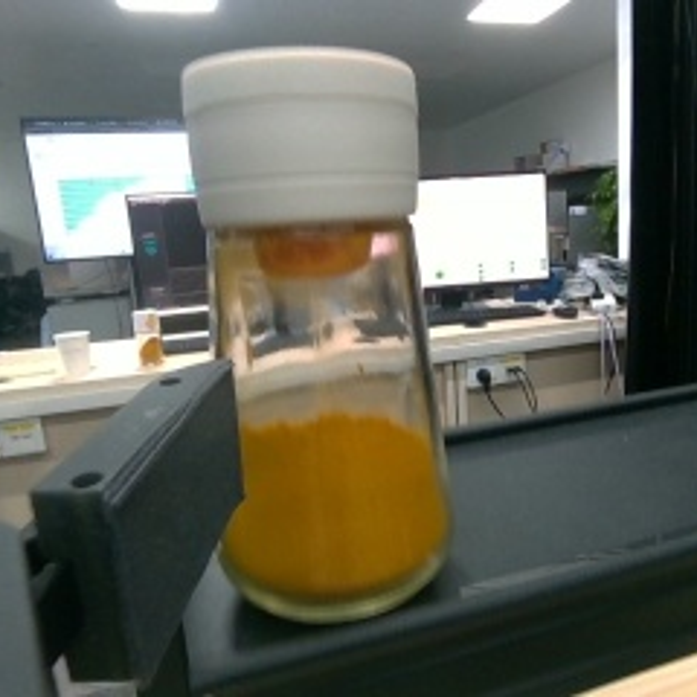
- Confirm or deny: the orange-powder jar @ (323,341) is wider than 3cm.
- Yes.
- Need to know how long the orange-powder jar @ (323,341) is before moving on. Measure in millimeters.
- 121mm.
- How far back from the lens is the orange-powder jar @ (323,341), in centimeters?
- 13.5cm.
